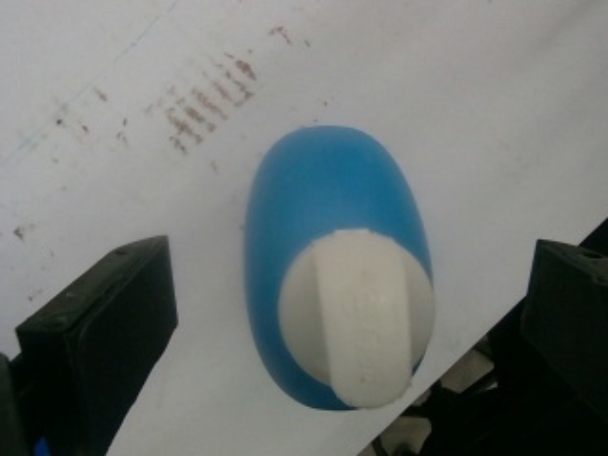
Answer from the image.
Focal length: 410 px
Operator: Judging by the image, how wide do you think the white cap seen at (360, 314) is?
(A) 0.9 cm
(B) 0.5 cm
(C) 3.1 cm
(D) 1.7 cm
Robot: C
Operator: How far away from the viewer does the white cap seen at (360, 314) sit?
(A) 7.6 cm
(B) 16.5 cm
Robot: A
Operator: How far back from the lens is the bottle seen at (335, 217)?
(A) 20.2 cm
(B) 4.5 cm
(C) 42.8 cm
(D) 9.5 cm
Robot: D
